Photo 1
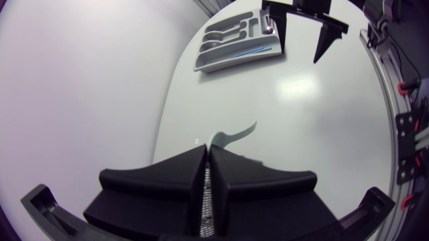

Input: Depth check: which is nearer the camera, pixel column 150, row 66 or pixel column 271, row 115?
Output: pixel column 271, row 115
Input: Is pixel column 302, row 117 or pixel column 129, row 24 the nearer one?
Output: pixel column 302, row 117
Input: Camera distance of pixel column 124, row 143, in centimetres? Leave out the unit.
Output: 58.0
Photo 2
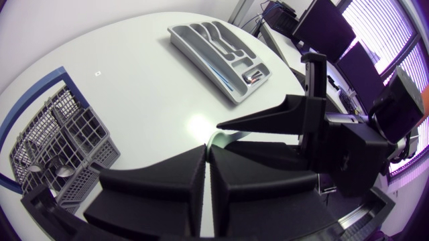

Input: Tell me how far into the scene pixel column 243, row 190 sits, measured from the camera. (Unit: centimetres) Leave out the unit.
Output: 3.7
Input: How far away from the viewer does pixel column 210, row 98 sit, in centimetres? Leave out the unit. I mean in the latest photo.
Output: 44.0
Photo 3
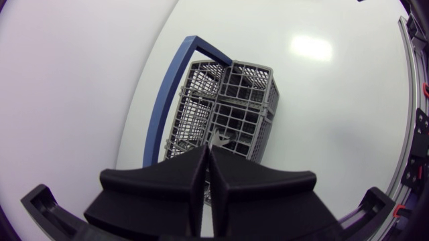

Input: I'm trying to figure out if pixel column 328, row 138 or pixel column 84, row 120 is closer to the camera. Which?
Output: pixel column 328, row 138
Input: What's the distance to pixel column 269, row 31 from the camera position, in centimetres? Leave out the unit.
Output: 31.9
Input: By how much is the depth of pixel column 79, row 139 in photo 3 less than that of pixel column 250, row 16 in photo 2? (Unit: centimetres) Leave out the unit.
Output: 70.0
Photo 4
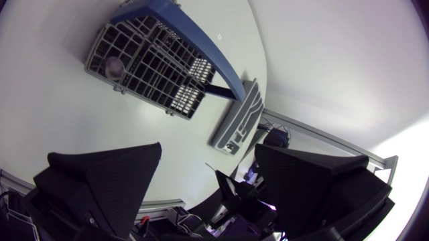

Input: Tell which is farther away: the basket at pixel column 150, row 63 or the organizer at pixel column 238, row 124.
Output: organizer
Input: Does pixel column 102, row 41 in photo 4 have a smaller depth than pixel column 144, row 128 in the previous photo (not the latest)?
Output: yes
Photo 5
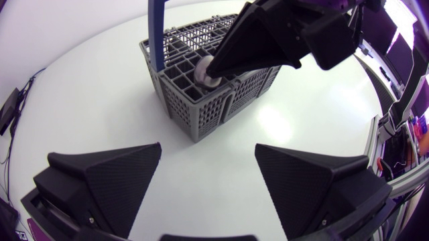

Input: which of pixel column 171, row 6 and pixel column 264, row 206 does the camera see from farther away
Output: pixel column 171, row 6
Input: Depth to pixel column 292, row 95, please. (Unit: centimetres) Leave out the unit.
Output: 32.2
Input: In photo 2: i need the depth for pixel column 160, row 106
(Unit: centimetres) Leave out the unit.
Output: 36.9
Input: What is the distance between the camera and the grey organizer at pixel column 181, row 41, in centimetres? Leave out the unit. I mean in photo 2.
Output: 45.2
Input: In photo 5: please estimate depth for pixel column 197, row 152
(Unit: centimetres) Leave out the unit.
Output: 23.9
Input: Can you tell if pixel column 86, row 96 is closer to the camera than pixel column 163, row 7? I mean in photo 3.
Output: yes
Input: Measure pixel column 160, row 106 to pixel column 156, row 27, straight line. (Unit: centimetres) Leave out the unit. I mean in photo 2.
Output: 38.0
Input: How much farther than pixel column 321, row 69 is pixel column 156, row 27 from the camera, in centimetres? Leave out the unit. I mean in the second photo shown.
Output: 43.2
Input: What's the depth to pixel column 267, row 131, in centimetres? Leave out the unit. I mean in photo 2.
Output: 11.6
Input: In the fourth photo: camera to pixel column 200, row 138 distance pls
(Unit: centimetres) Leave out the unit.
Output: 56.1
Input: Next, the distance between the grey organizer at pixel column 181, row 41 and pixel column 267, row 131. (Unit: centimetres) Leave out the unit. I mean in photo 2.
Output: 43.4
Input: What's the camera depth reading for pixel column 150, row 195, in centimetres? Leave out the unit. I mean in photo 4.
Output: 44.1
